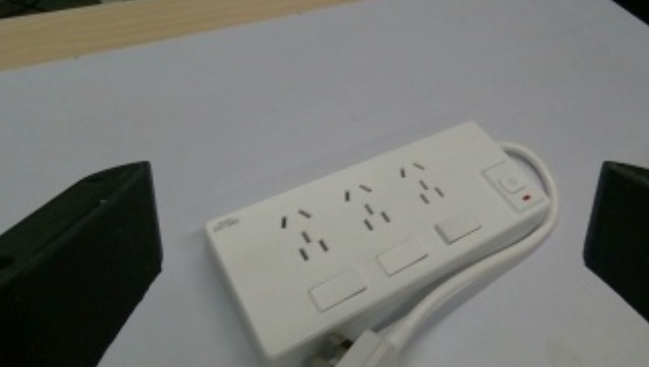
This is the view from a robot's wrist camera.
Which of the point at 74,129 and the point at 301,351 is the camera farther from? The point at 74,129.
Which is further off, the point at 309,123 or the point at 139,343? The point at 309,123.
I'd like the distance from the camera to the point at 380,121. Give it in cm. Roughly 35.2 cm.
